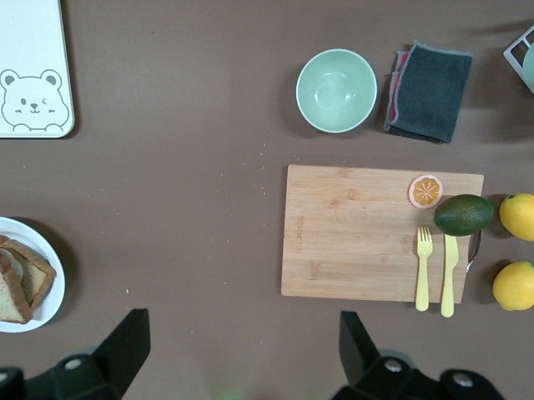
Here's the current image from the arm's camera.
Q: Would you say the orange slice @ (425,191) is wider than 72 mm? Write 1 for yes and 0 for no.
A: 0
